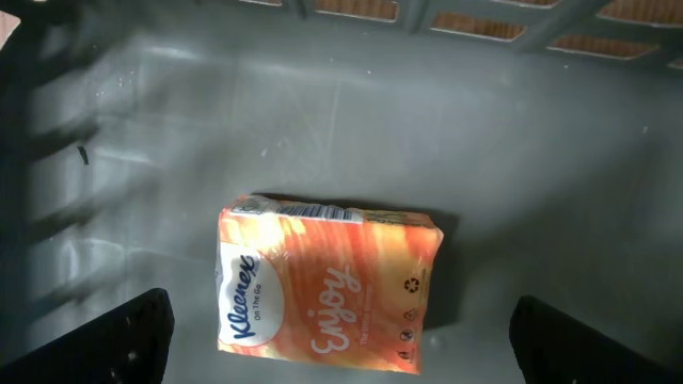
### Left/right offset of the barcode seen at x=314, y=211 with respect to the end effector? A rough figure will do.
0.01 m to the left.

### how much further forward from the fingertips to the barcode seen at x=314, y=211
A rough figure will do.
0.03 m.

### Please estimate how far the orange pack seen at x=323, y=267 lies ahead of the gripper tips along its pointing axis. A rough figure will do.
0.02 m.

